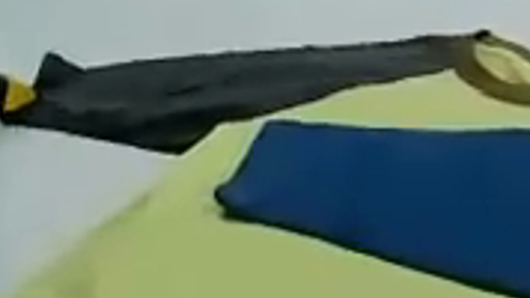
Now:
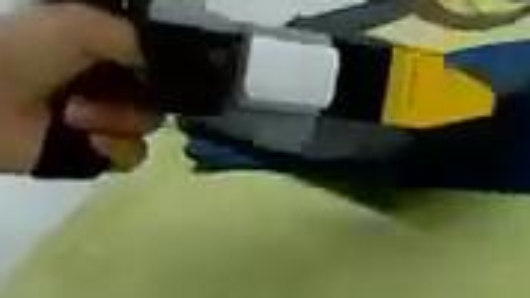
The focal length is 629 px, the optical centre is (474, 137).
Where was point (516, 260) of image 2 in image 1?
out of view
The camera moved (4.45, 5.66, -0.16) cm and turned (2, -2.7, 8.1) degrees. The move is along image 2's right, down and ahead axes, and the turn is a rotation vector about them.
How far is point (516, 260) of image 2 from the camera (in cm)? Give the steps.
In image 1: out of view, so can't triangulate
Estimated depth ~ 24.1 cm
